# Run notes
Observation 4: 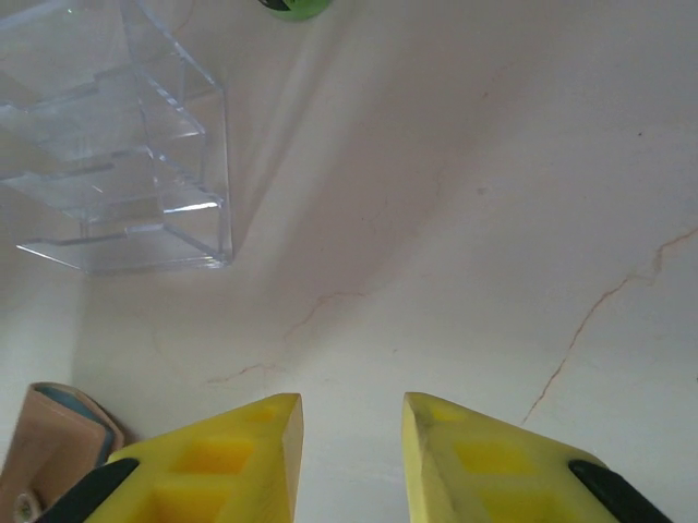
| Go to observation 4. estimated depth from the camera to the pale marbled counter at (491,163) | 18.0 cm |
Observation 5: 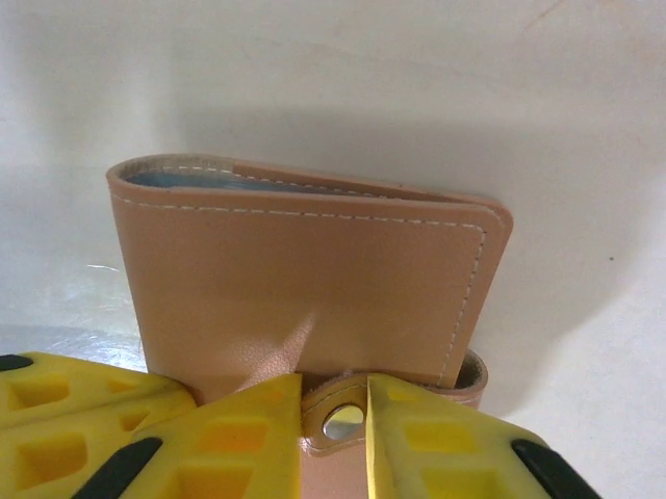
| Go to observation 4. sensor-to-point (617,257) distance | 16.4 cm |
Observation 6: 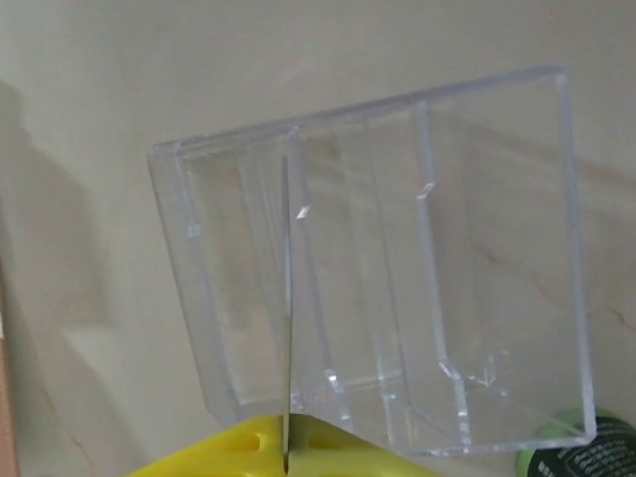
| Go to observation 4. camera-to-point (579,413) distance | 16.9 cm |
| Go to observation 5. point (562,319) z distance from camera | 9.7 cm |
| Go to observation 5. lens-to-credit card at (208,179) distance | 8.1 cm |
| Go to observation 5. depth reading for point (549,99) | 7.2 cm |
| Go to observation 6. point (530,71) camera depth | 19.3 cm |
